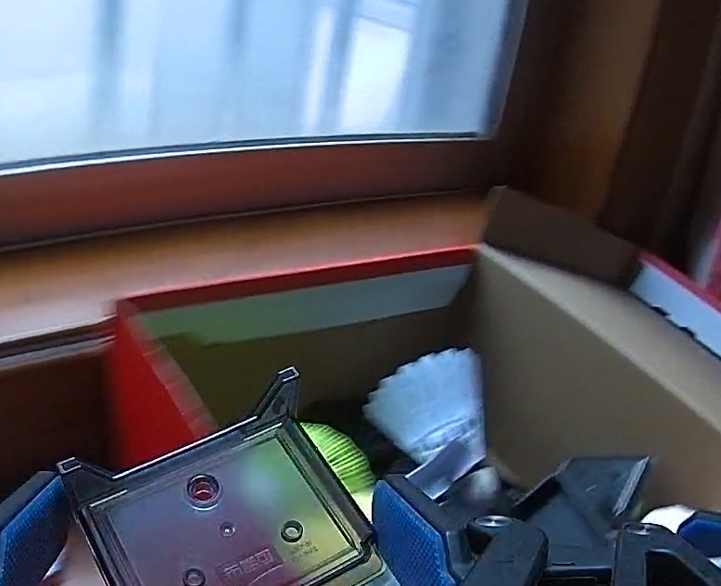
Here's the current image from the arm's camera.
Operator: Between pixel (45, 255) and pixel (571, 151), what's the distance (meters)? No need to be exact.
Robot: About 0.45m apart.
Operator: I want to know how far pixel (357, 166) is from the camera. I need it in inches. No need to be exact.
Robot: Approximately 21in.
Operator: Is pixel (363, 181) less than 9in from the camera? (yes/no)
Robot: No.
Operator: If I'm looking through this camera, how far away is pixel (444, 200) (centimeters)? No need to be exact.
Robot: Looks like 58cm.
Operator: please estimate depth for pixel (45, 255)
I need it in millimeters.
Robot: It's about 379mm away.
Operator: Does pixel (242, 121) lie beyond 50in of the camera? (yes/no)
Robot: No.
